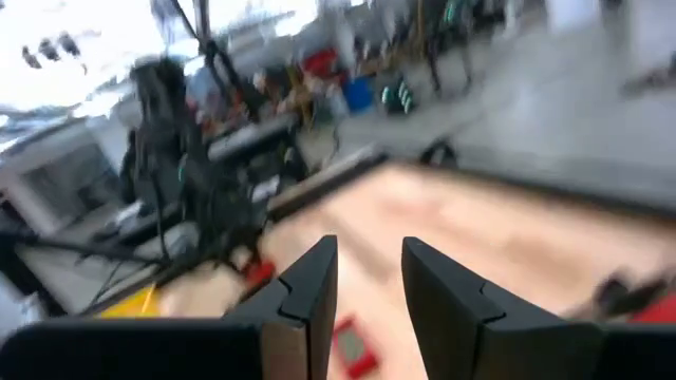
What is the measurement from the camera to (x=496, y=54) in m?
4.506

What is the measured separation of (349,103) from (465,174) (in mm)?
4198

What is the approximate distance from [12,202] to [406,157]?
435.4 centimetres

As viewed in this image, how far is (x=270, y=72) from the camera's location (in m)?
4.210

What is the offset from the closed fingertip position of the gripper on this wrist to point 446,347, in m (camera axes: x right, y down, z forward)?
(0.012, 0.015, -0.036)

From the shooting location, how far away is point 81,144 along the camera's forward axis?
3.530 m

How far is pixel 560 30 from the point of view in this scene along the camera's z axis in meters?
4.469

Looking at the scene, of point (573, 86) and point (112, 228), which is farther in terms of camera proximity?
point (573, 86)

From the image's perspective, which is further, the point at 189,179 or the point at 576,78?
the point at 576,78

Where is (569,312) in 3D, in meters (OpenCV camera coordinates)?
(0.184, 0.096, 0.271)

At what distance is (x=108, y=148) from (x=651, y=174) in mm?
4497

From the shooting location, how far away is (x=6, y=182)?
336.9cm

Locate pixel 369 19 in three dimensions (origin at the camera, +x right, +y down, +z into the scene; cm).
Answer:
(36.8, -215.7, 425.5)

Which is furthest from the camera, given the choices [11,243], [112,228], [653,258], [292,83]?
[292,83]

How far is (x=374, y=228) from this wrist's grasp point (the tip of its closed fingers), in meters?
0.430

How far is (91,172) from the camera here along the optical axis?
11.923ft

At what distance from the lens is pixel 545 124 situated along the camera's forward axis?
2723 millimetres

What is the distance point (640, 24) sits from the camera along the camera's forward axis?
141.01 inches

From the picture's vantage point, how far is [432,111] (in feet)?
14.100

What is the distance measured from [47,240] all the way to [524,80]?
170.05 inches

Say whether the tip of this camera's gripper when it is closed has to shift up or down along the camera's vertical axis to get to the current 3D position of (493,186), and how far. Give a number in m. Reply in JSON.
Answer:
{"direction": "up", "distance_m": 0.028}

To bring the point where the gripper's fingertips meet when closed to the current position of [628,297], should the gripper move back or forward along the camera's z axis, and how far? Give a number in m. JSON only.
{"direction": "forward", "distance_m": 0.141}

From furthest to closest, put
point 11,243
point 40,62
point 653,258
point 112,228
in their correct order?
point 40,62, point 112,228, point 11,243, point 653,258

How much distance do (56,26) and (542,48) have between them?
536.6cm

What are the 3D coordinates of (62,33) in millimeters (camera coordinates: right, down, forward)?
(-2550, -1470, 3135)

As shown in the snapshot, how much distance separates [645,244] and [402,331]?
228mm
